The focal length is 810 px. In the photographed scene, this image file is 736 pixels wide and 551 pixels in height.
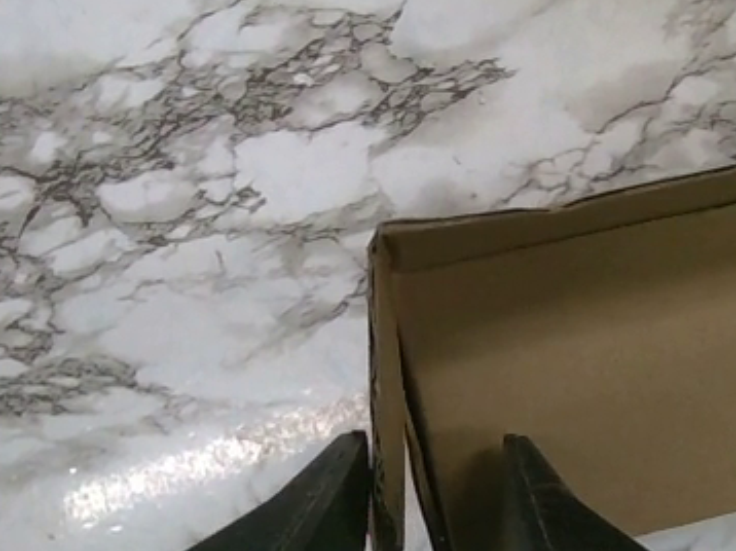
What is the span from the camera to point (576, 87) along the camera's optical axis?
359mm

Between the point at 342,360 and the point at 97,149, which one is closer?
the point at 342,360

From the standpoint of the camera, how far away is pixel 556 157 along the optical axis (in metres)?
0.352

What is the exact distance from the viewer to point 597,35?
0.364 metres

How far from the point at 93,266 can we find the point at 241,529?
0.901 ft

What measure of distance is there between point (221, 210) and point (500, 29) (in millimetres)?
147

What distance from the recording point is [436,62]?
0.366 meters

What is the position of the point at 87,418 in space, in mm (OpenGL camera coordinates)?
(-114, -59, -339)

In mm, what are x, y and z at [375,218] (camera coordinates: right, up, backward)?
(4, 24, -351)

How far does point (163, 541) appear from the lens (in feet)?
1.070

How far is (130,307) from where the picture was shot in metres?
0.349

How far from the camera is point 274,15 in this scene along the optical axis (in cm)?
37.5

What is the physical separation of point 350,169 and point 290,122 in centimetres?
3.3

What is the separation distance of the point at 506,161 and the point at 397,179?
0.158 ft

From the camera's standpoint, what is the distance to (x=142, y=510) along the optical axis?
329 millimetres

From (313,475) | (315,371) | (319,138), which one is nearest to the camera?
(313,475)

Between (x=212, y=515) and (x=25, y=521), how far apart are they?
74 mm

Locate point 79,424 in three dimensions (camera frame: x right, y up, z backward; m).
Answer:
(-0.117, -0.061, -0.339)

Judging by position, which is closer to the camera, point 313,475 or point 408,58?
point 313,475

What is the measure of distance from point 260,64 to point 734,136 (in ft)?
0.698

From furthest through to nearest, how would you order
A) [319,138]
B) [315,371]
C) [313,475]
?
[319,138] > [315,371] > [313,475]

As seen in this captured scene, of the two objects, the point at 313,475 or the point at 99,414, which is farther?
the point at 99,414

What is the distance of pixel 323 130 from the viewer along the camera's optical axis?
361mm
